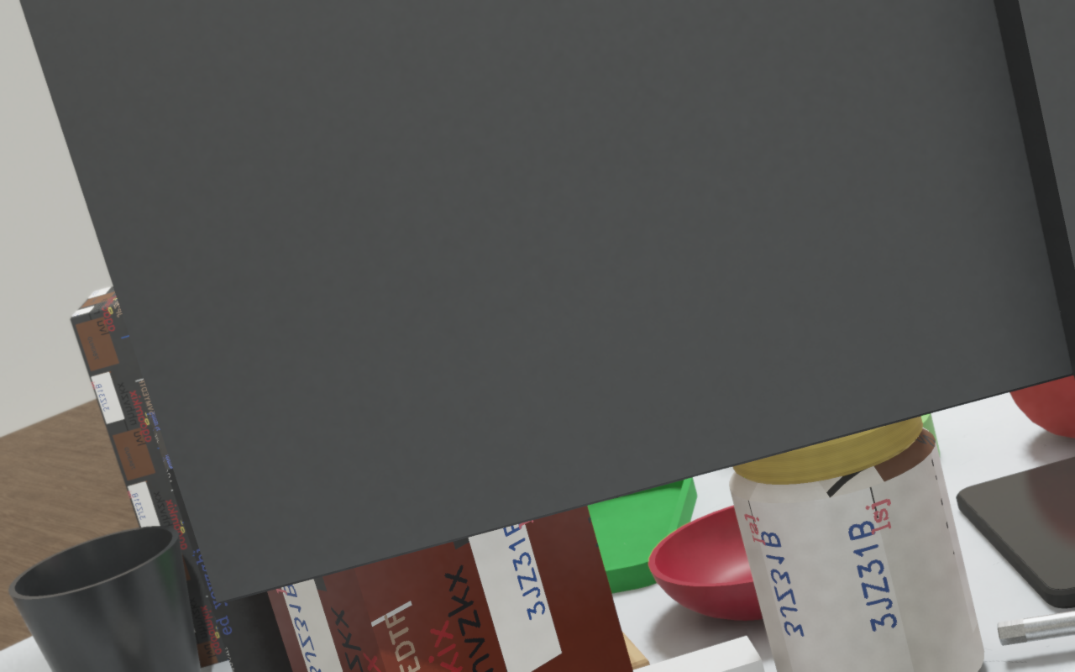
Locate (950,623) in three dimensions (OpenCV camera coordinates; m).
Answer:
(0.151, 0.105, 0.681)

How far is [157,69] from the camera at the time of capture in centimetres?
51.7

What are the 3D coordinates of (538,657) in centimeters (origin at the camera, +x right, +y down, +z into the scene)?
(0.0, 10.8, 62.9)

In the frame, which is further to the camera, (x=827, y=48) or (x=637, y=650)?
(x=637, y=650)

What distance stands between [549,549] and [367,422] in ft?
0.381

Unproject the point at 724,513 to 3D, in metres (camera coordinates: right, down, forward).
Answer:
(0.087, 0.083, 0.869)

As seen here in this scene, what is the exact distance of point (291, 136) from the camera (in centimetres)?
52.2

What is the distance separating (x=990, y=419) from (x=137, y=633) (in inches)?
17.73

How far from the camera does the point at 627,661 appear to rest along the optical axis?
65.4 cm

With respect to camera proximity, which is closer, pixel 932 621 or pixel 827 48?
pixel 827 48

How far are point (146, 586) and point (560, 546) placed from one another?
0.948 ft

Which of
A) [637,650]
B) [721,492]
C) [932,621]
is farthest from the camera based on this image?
[721,492]

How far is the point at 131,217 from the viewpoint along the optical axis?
52.5 centimetres

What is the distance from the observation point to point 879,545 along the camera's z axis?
665 mm

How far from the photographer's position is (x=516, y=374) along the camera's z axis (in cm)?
53.8

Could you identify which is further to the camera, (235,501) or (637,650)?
(637,650)

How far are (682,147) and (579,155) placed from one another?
1.15 inches

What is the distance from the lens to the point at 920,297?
21.14 inches

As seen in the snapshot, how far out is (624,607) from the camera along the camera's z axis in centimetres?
86.5

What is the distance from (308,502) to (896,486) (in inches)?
8.98

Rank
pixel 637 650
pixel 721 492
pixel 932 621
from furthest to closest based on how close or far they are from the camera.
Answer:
pixel 721 492, pixel 637 650, pixel 932 621

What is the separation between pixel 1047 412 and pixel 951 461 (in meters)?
0.062

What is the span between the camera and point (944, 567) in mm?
679
